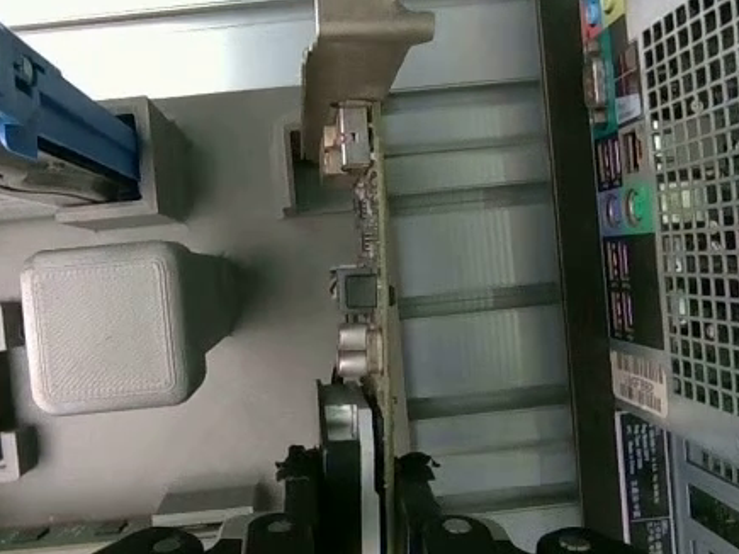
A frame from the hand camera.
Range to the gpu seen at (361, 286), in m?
Close to 0.156 m.

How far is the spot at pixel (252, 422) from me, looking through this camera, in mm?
Its depth is about 255 mm.

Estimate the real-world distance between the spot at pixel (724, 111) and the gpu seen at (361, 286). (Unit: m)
They're about 0.103 m apart.

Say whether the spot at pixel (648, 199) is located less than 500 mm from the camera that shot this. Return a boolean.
true

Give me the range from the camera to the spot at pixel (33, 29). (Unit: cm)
Around 25.0 cm.

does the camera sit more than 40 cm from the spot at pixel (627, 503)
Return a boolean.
false

